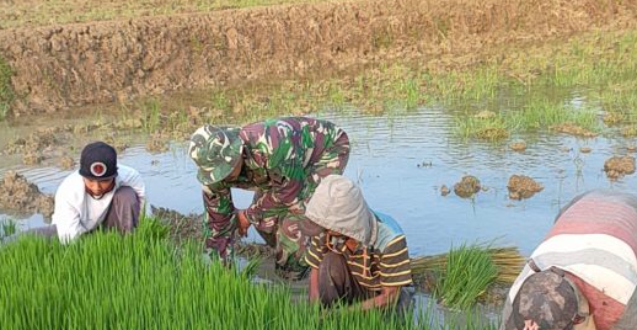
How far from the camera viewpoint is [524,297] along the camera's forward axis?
2.15 metres

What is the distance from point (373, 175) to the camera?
5.97m

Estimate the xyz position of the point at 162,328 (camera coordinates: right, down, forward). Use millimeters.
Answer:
(-528, 553, 2842)

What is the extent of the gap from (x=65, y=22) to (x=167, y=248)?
292 inches

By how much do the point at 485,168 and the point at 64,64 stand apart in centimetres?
490

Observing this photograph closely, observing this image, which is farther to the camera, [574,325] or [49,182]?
[49,182]

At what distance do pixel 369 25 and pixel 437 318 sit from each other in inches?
315

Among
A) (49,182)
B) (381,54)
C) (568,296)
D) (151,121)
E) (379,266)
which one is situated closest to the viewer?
(568,296)

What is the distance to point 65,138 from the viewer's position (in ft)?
23.9

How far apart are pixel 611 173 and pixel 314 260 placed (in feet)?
9.99

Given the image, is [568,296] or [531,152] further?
[531,152]

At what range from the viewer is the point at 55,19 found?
11.0 m

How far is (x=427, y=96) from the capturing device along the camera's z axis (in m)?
8.36

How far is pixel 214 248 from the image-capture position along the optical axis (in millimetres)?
3951

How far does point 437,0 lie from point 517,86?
11.5 feet

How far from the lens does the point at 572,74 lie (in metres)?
9.04

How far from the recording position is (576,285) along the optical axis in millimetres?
2277

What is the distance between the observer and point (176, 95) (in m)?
9.07

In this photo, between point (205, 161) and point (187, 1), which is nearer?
point (205, 161)

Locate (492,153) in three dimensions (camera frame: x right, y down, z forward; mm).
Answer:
(1323, -89, 6350)

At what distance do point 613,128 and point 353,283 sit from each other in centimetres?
424

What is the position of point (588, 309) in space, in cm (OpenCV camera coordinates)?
(75, 40, 230)

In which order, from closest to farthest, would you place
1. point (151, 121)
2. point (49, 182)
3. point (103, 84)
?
point (49, 182), point (151, 121), point (103, 84)
